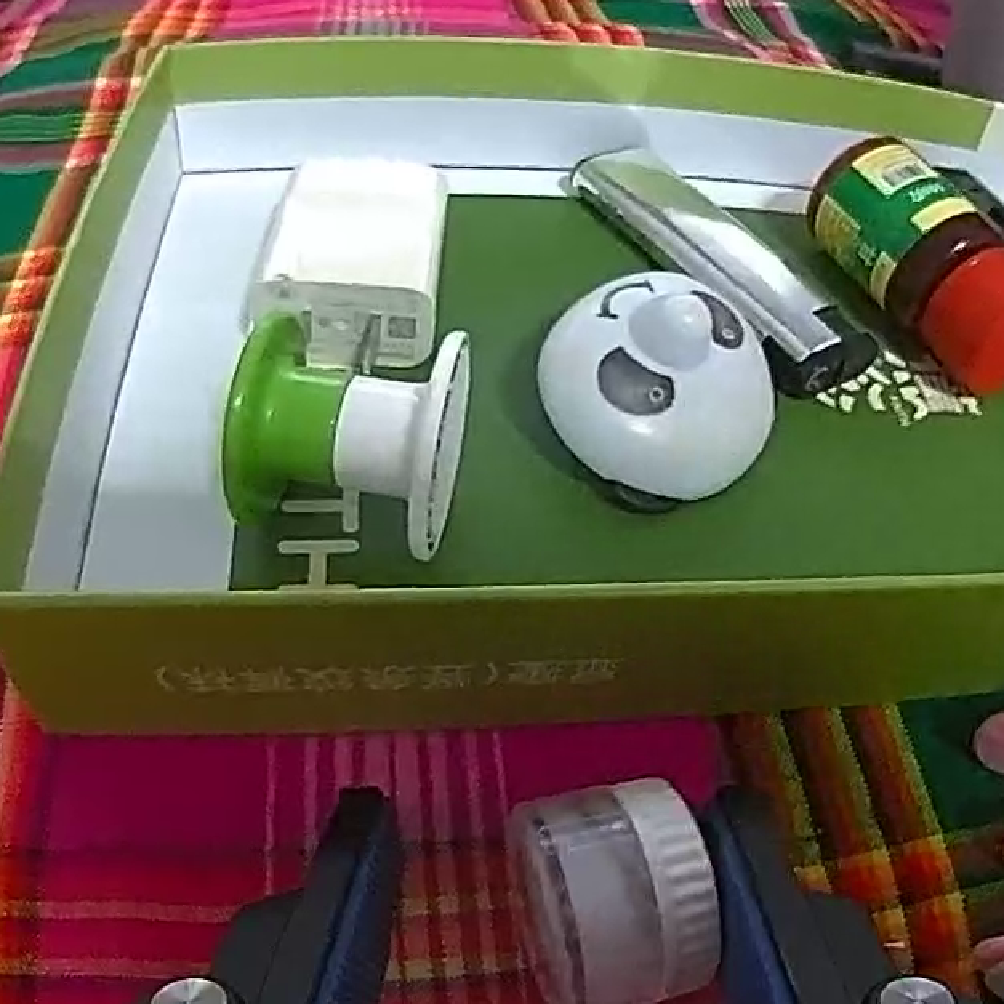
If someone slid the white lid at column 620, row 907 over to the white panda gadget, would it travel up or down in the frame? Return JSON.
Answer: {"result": "up"}
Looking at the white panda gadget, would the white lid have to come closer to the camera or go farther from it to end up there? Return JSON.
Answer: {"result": "farther"}
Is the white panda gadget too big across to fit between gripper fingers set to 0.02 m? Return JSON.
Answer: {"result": true}
